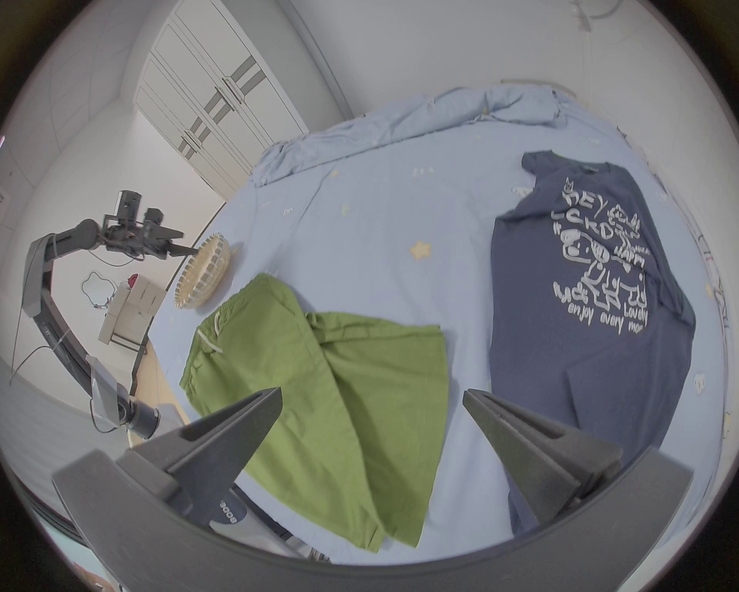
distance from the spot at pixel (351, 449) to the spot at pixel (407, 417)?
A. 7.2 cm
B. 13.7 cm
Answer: A
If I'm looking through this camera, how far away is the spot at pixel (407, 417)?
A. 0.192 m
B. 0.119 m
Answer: A
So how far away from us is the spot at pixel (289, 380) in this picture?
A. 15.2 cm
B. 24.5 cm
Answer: B
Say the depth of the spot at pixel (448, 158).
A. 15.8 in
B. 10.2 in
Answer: A
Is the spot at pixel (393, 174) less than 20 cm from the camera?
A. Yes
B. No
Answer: B
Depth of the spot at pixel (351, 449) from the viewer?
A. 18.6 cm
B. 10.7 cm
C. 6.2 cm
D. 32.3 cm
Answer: A
